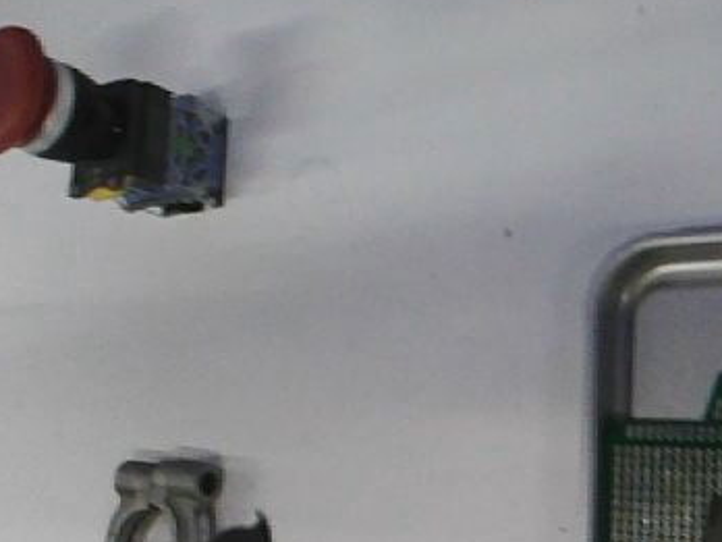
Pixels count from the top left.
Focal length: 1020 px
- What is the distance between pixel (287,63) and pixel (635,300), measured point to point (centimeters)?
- About 15.6 cm
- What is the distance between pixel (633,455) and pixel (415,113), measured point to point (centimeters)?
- About 12.5 cm
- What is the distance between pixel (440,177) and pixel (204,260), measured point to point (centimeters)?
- About 9.6 cm
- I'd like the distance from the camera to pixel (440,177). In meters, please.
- About 0.297 m
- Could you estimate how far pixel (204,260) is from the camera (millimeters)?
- About 351 mm
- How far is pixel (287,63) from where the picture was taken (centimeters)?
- About 34.7 cm
